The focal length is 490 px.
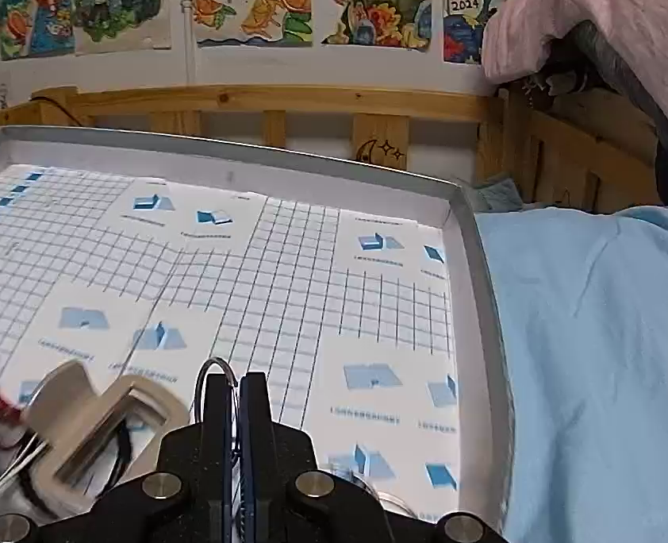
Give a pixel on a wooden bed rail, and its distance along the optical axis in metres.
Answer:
[262,109], 0.987 metres

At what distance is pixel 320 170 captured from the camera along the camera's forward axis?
0.317 meters

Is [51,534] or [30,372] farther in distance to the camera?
[30,372]

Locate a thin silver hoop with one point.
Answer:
[215, 368]

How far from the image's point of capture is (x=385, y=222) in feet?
1.040

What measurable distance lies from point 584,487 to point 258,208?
0.810 ft

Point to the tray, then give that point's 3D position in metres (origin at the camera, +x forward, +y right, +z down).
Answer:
(477, 283), at (0.254, 0.077, 0.007)

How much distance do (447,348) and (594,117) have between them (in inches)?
23.96

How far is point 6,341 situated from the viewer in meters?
0.202

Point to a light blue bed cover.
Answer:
[659, 402]

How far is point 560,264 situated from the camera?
0.290 metres

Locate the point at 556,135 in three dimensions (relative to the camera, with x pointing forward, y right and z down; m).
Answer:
(0.778, 0.405, -0.231)

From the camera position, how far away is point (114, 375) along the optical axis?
0.666ft

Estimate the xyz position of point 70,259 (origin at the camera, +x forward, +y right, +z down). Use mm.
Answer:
(250, -150, -7)

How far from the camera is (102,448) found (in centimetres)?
16.9

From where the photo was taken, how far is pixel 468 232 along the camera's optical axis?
0.283 m

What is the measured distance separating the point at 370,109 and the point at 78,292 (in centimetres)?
84.6

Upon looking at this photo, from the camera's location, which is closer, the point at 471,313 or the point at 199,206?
the point at 471,313

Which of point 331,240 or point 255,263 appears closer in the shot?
point 255,263

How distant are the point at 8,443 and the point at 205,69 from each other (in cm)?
99.5

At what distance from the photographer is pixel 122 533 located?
0.197 feet
